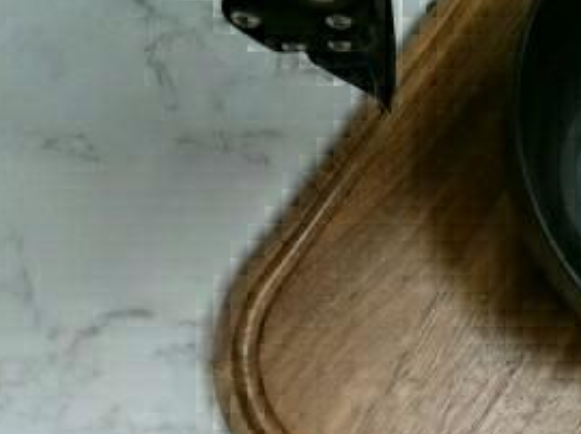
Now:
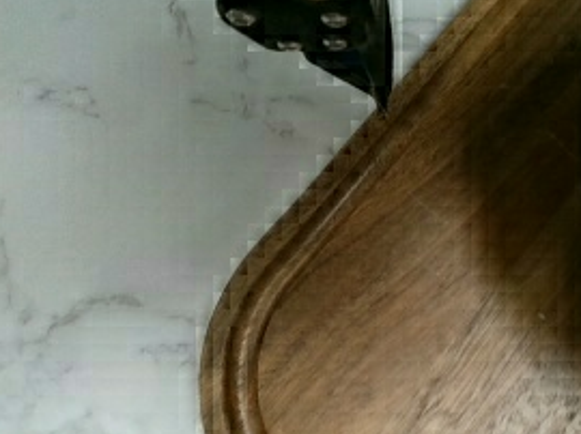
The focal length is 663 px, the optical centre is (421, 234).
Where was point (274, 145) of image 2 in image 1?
[252, 172]
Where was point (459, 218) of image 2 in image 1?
[413, 224]
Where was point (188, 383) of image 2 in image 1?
[199, 376]
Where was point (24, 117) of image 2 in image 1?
[32, 163]
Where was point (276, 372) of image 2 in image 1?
[275, 360]
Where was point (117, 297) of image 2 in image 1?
[131, 311]
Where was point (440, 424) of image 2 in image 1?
[410, 388]
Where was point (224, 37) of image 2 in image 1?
[201, 83]
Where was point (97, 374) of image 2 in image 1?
[121, 376]
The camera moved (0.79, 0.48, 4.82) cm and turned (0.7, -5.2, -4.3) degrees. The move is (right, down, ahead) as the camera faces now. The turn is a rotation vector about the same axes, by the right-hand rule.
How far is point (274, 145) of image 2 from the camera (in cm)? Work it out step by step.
Match in image 1: (252, 172)
Lens distortion: small
Without the rotation = (252, 172) rotated by (-0.7, 5.2, 4.3) degrees = (320, 171)
Disparity in x = 320 - 274 = 46 px
Pixels from centre = 320 - 421 = -101 px
Depth = (focal length × move right - pixels from centre × move ahead) / disparity = (663 × 0.79 - (-101) × 4.82) / 46 = (523.77 - (-486.82)) / 46 = 1010.59 / 46 = 22.0 cm
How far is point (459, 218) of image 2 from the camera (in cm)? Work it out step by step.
Match in image 1: (413, 224)
Lens distortion: small
Without the rotation = (413, 224) rotated by (-0.7, 5.2, 4.3) degrees = (474, 234)
Disparity in y = 234 - 218 = 16 px
Pixels from centre = 234 - 234 = 0 px
Depth = (focal length × move down - pixels from centre × move ahead) / disparity = (663 × 0.48 - 0 × 4.82) / 16 = (318.24 - 0) / 16 = 318.24 / 16 = 19.9 cm
